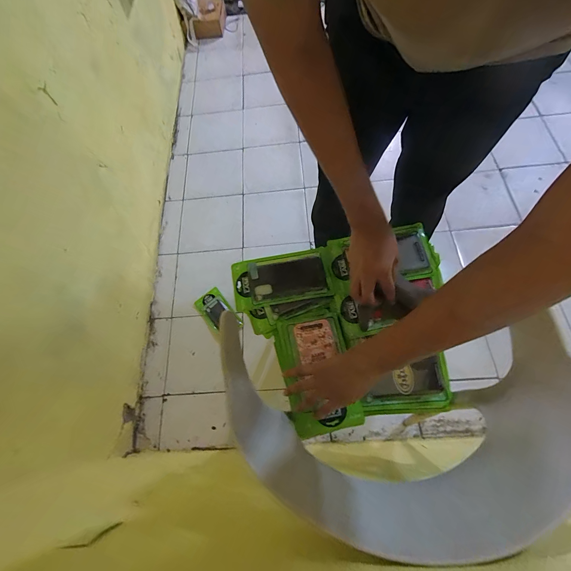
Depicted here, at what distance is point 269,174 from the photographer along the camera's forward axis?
1.345 meters

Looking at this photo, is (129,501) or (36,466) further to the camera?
(129,501)

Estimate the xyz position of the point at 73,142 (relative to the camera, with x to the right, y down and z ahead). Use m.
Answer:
(-0.612, -0.415, 0.787)

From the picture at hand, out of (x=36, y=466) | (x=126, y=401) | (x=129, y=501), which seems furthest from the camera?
(x=126, y=401)

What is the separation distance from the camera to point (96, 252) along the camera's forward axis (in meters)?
0.842

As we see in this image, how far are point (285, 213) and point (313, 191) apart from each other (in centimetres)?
16.5

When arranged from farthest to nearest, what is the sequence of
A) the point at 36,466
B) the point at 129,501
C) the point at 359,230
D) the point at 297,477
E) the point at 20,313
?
the point at 129,501 > the point at 36,466 > the point at 20,313 > the point at 359,230 > the point at 297,477

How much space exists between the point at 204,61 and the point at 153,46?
1.364 feet

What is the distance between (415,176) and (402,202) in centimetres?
5.8

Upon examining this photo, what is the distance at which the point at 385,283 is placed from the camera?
0.433 metres

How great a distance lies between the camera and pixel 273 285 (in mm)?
597

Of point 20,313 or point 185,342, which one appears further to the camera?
point 185,342

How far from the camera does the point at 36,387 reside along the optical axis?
2.348ft

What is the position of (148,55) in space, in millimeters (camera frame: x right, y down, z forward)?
(-633, -1062, 1259)

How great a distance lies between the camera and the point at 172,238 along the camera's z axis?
4.097ft

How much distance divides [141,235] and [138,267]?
138mm

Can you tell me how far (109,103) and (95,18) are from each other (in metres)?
0.259

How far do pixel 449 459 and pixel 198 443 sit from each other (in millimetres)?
797

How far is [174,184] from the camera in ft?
4.427

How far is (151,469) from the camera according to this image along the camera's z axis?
35.90 inches

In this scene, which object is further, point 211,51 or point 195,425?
point 211,51

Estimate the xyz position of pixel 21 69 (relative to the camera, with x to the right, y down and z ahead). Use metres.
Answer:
(-0.629, -0.516, 0.647)

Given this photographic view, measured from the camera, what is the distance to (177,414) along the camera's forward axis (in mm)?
1006
